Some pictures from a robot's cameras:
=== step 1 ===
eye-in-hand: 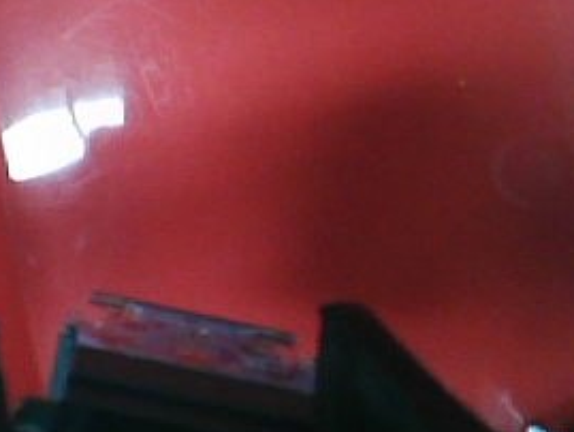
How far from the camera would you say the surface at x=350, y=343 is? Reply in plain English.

From the viewpoint of this photo, the surface at x=350, y=343 is 10.5 cm away.

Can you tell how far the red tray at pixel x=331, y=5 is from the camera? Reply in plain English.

The red tray at pixel x=331, y=5 is at a depth of 22.2 cm.

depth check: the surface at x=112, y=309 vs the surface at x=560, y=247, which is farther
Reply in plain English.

Of the two, the surface at x=112, y=309 and the surface at x=560, y=247, the farther is the surface at x=560, y=247.

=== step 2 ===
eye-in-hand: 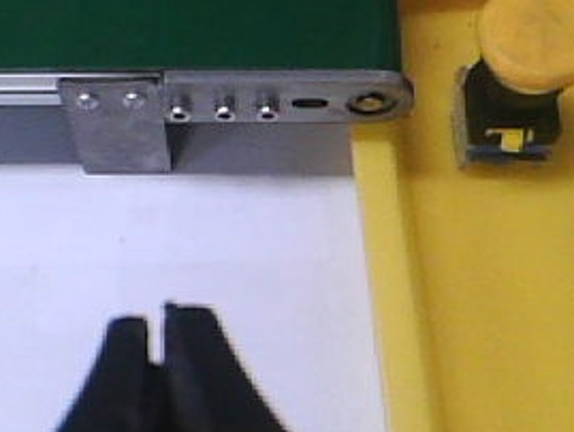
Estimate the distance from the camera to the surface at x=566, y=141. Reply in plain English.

Along the camera's viewing axis, the surface at x=566, y=141 is 40.6 cm out.

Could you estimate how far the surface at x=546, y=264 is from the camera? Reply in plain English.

Judging by eye, the surface at x=546, y=264 is 38.8 cm from the camera.

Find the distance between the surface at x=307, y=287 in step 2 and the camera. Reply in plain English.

The range from the camera to the surface at x=307, y=287 in step 2 is 38.5 cm.

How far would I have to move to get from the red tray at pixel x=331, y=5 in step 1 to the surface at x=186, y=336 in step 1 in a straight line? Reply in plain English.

The real-world distance between the red tray at pixel x=331, y=5 in step 1 and the surface at x=186, y=336 in step 1 is approximately 10.8 cm.

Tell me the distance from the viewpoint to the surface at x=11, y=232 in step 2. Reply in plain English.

The surface at x=11, y=232 in step 2 lies at roughly 38.7 cm from the camera.

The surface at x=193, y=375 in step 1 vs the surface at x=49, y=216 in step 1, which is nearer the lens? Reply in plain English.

The surface at x=193, y=375 in step 1 and the surface at x=49, y=216 in step 1 differ in depth, and the closer of them is the surface at x=193, y=375 in step 1.

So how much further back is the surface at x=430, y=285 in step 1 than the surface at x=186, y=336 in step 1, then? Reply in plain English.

The distance from the camera to the surface at x=430, y=285 in step 1 minus the distance to the surface at x=186, y=336 in step 1 comes out to 9.8 cm.

